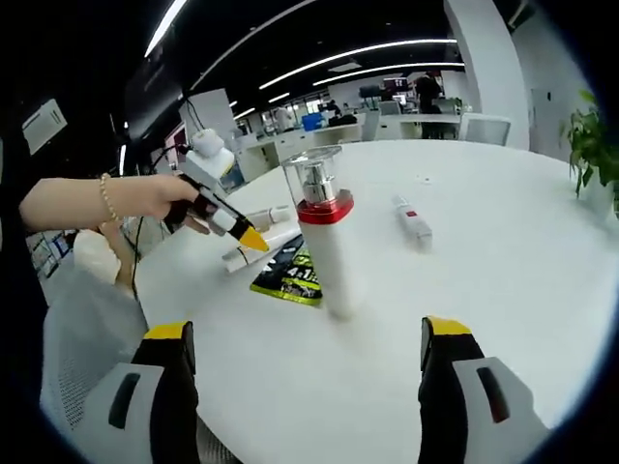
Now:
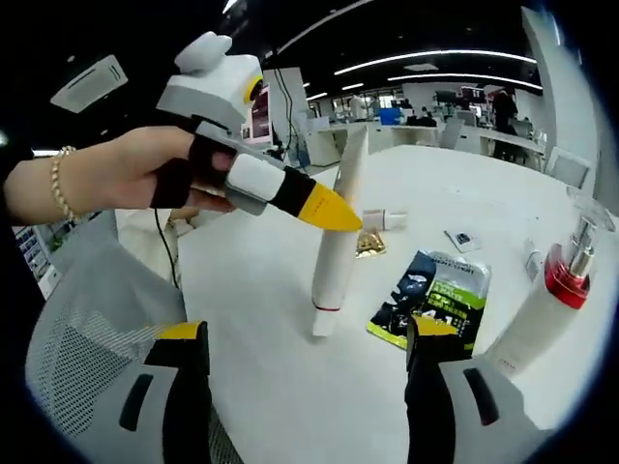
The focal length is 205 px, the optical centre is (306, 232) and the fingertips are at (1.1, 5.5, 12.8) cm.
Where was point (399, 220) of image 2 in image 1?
[283, 213]
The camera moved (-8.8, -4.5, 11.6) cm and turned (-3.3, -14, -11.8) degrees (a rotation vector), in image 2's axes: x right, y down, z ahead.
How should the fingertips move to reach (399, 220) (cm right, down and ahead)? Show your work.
Same point in image 1: (283, 213)
Lens distortion: too large to triangulate
Depth by eye ~ 31.8 cm
Right of the camera ~ 15.6 cm
Down from the camera ~ -2.0 cm
From the fingertips = (right, down, depth) - fingertips = (15.6, -2.0, 31.8) - (1.1, 5.5, 12.8) = (14.5, -7.5, 19.0) cm
Would the fingertips close on that exact spot? no
